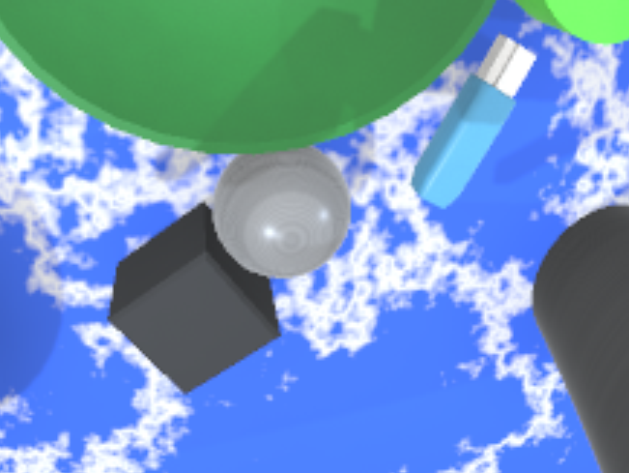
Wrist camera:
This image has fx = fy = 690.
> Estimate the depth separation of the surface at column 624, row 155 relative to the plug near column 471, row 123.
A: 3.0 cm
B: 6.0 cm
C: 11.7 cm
A
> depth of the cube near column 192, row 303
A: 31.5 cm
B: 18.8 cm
B
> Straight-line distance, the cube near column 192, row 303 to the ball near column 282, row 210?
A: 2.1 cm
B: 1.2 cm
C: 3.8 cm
C
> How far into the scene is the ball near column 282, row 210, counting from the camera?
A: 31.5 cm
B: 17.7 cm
B
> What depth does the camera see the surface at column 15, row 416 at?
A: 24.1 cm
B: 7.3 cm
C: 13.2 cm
A
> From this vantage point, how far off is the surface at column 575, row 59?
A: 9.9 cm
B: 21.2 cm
B
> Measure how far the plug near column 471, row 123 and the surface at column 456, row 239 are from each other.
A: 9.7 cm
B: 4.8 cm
B
